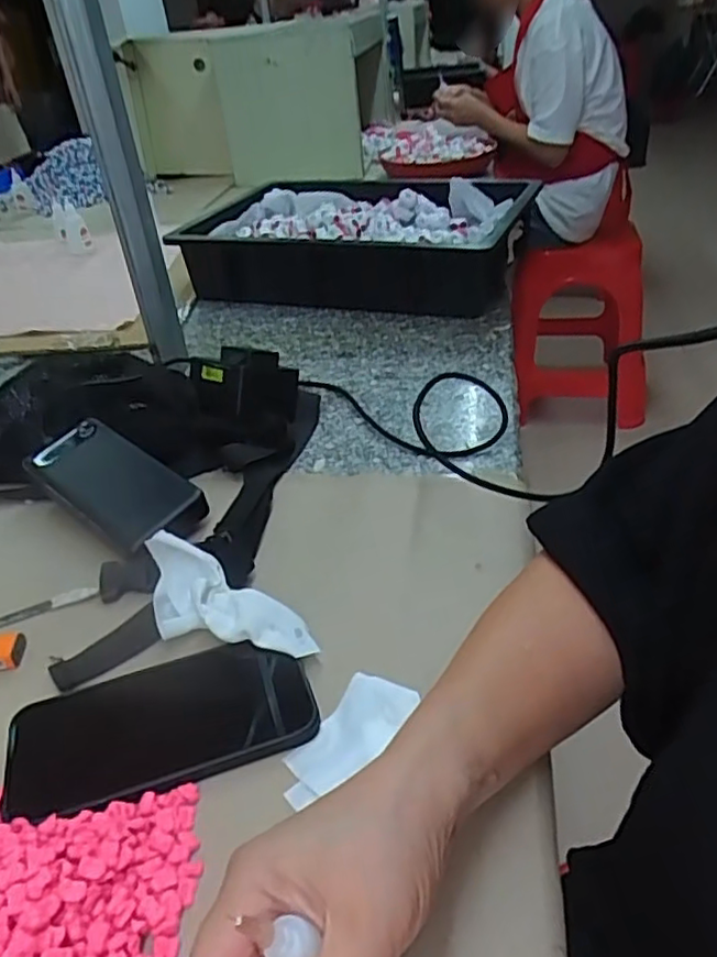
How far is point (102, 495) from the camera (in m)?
0.544
